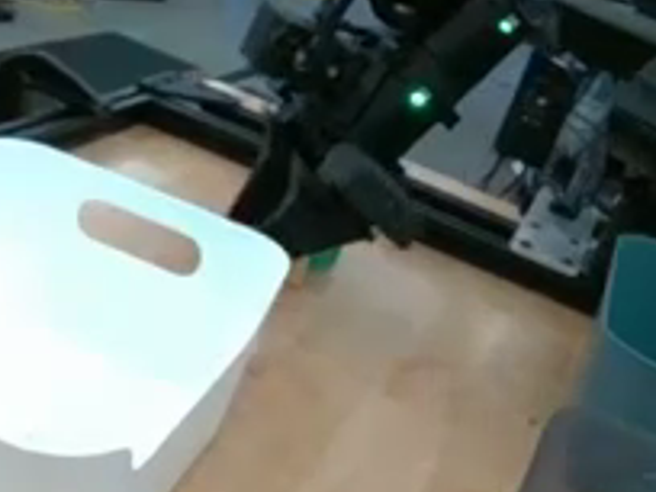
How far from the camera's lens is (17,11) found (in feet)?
13.684

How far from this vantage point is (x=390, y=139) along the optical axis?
556mm

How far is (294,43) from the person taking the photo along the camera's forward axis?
536 mm

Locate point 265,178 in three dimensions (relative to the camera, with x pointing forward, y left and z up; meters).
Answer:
(0.615, 0.037, 0.037)

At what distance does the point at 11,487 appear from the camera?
0.271 m

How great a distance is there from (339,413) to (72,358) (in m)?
0.129

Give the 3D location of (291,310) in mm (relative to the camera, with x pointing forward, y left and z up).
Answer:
(587, 21, -37)

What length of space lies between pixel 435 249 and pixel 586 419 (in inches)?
14.24

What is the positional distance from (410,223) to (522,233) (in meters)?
0.264

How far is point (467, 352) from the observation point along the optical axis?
610mm

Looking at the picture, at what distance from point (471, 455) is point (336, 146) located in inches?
6.61

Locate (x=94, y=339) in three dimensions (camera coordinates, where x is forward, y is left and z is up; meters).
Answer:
(0.465, 0.104, -0.043)

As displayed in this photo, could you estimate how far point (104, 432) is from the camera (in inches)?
16.60

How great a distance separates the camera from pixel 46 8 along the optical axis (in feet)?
14.287

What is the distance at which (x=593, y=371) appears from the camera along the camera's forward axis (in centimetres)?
48.5

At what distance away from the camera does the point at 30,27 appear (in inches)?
160.60
